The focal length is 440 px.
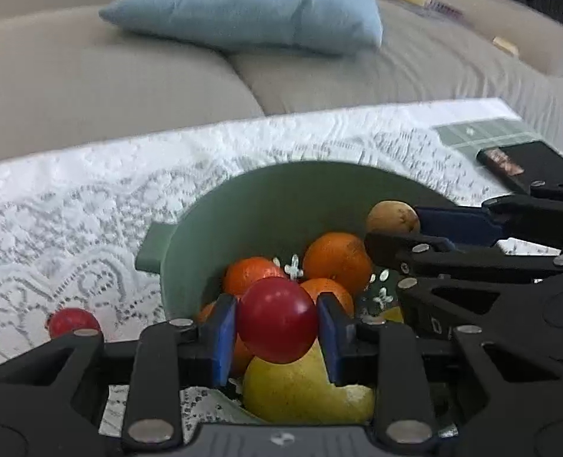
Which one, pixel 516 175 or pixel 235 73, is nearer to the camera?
pixel 516 175

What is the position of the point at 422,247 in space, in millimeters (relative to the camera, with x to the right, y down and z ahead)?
(57, 8, 173)

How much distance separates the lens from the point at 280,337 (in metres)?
0.138

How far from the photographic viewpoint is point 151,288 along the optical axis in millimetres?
305

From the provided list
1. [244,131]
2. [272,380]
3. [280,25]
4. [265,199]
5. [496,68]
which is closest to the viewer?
[272,380]

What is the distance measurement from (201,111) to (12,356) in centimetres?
37.9

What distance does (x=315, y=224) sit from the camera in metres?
0.312

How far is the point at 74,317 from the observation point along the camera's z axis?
24.8cm

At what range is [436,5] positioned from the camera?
99.2cm

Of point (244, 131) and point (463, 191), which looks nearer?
point (463, 191)

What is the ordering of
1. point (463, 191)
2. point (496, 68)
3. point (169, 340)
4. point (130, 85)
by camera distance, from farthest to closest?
point (496, 68) > point (130, 85) > point (463, 191) > point (169, 340)

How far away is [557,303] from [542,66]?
1.058m

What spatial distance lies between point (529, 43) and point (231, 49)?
0.786 m

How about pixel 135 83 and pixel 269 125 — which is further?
pixel 135 83

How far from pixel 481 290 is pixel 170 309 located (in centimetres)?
13.4

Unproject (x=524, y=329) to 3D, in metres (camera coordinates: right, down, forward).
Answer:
(0.064, 0.028, 0.102)

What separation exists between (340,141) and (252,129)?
0.100m

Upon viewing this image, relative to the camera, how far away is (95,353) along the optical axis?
0.289 feet

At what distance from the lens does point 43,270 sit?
30.3 cm

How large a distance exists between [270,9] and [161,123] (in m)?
0.268

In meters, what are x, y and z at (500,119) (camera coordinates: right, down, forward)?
(0.336, -0.162, 0.597)

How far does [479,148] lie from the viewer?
513 millimetres

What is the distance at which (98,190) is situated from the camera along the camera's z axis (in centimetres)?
37.8
